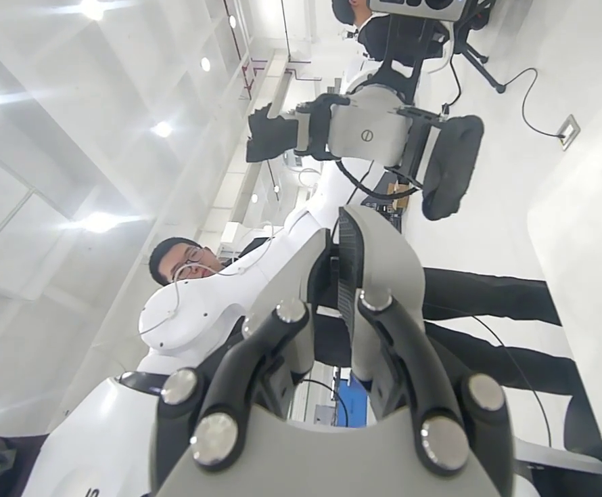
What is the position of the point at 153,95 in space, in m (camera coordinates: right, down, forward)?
(-1.927, -2.057, 4.089)

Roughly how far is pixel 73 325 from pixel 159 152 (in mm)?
2375

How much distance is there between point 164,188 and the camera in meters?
4.508

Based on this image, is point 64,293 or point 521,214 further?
point 64,293

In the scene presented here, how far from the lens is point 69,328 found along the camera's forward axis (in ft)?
12.723

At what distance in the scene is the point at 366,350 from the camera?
0.090m

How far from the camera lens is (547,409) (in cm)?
119.9

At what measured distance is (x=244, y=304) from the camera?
515 millimetres

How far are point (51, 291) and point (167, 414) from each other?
4413 mm

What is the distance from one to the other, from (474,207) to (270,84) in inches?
202.99

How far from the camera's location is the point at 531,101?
58.24 inches

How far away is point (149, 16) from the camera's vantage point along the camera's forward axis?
3868 millimetres

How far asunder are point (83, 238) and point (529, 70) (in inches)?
176.21

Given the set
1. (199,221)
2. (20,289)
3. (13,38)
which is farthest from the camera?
(199,221)

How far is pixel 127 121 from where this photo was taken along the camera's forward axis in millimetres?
3906

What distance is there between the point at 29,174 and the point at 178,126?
6.192 ft

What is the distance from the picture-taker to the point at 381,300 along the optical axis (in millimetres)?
83

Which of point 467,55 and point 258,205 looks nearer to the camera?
point 467,55

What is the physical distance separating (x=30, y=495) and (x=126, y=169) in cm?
428.5

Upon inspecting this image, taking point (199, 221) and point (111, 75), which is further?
point (199, 221)

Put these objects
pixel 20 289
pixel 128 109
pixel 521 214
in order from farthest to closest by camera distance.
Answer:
pixel 128 109
pixel 20 289
pixel 521 214

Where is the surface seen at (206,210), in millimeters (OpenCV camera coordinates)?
(-1535, -655, 5193)

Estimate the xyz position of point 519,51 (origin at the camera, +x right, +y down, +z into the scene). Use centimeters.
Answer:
(132.6, -119.1, 160.6)
